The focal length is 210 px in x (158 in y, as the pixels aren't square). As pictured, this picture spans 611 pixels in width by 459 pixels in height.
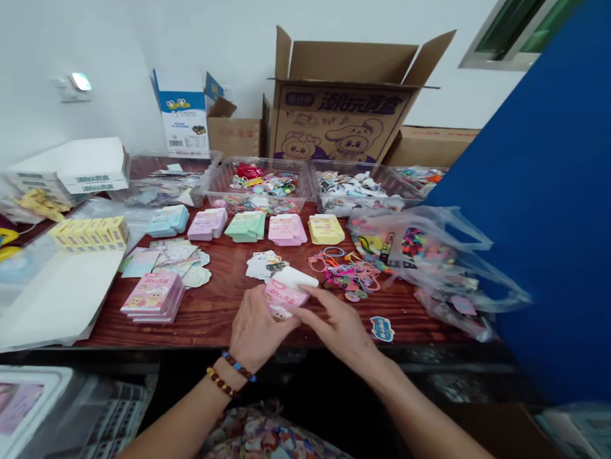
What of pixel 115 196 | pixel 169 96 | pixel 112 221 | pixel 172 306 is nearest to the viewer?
pixel 172 306

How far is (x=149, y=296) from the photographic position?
326 millimetres

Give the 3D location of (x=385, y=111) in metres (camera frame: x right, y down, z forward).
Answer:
(0.304, -0.617, 0.888)

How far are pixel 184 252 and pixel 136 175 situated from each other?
56.2 centimetres

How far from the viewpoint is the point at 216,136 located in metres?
0.966

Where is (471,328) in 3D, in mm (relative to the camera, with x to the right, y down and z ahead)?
(289, 236, 446)

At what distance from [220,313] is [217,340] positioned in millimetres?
58

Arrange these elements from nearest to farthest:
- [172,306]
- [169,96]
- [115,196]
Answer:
[172,306]
[115,196]
[169,96]

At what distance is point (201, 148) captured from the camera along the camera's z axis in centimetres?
99.6

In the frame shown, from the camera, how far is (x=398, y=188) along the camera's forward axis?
0.896m

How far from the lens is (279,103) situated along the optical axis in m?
0.847

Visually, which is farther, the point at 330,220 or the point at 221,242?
the point at 330,220

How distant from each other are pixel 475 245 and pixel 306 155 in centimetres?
83.2

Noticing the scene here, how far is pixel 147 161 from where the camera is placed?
0.797 metres

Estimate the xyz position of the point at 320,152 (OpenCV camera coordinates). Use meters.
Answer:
(0.065, -0.494, 1.039)

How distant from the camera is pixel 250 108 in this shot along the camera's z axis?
118.1 cm

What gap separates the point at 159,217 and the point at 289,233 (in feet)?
1.266

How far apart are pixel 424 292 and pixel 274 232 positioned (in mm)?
389

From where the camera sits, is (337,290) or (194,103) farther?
(194,103)

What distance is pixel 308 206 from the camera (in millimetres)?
837

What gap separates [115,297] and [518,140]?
37.39 inches

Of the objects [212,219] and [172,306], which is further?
[212,219]

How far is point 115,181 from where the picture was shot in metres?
0.456
